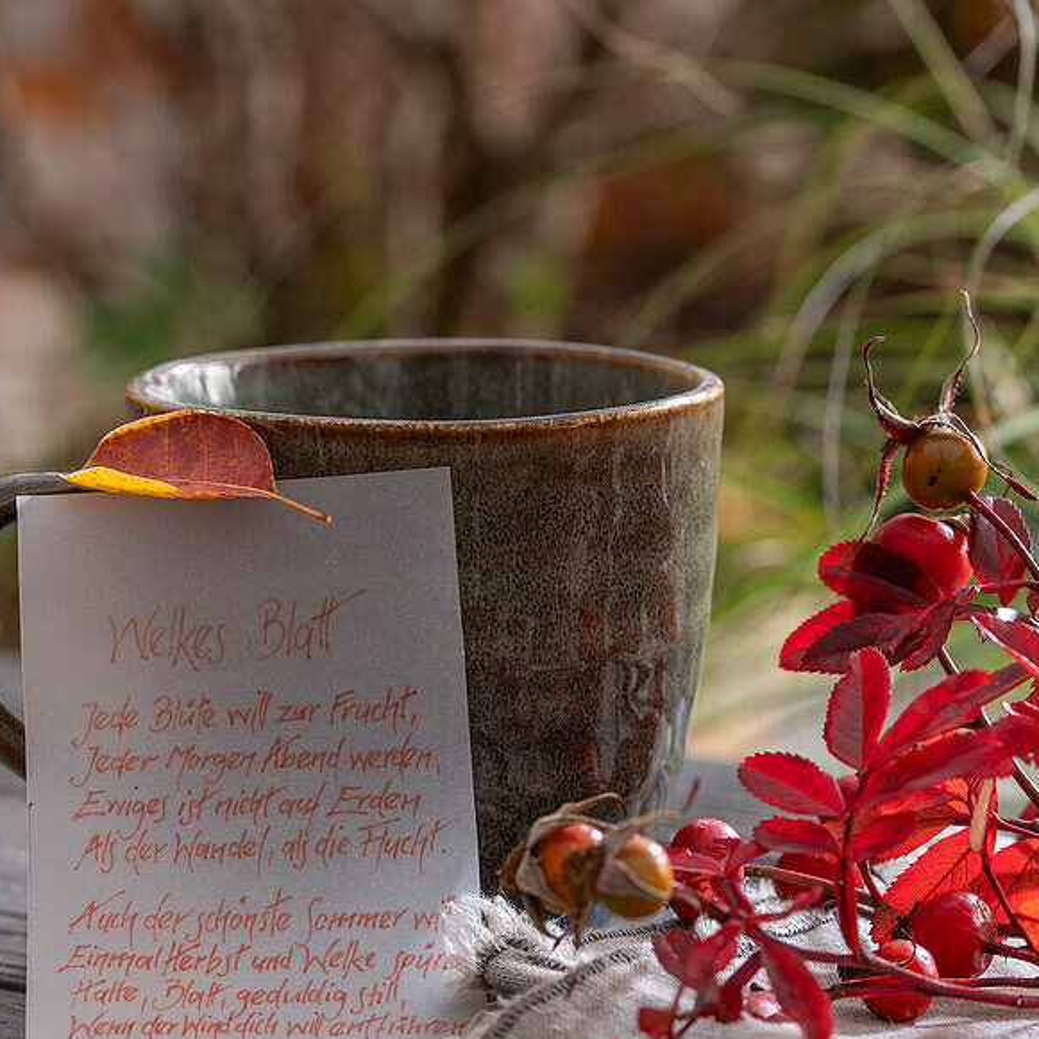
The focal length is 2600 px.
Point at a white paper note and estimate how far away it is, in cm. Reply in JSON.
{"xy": [247, 823], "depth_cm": 38.8}
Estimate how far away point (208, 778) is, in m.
0.389
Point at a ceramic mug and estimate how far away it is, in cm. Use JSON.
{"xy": [524, 540], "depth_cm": 38.1}
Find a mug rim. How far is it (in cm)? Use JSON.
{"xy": [331, 349], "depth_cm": 43.3}
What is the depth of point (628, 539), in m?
0.385
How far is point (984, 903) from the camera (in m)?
0.373
